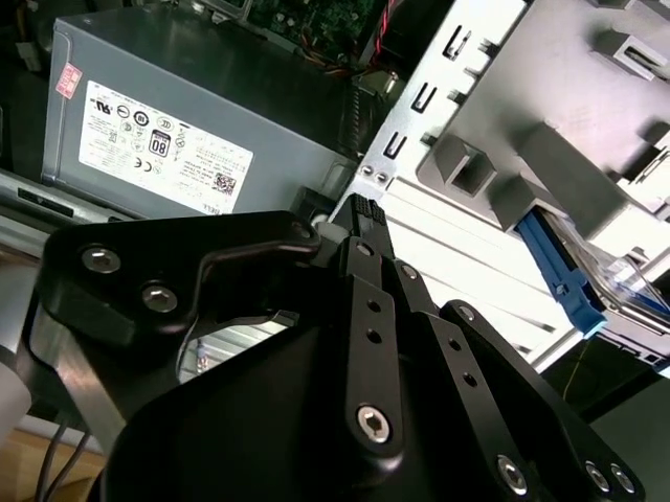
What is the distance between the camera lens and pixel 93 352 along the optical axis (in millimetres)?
69

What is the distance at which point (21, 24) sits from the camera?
11.57 inches

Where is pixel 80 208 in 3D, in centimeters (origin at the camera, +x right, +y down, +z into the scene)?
(-12.7, -2.0, 20.6)

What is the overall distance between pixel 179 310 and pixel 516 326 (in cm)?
45.6

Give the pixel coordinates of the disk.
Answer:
[628, 295]

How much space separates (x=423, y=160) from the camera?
35.4cm

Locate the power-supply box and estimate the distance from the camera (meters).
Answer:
[199,114], 0.185 meters

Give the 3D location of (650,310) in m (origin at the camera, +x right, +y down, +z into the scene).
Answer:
(0.206, 0.040, 0.266)

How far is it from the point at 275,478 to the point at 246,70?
214mm

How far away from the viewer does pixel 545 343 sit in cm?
47.0

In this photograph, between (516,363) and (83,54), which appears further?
(83,54)

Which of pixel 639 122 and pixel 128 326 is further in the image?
pixel 639 122

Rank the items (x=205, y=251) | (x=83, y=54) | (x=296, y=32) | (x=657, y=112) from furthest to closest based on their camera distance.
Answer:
(x=657, y=112) → (x=296, y=32) → (x=83, y=54) → (x=205, y=251)

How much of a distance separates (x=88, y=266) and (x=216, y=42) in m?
0.210

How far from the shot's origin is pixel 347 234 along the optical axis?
5.52 inches

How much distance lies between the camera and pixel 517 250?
40.3 cm

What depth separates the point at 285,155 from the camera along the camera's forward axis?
19.4 cm

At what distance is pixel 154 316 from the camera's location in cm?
6.9

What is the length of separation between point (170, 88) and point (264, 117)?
42 millimetres
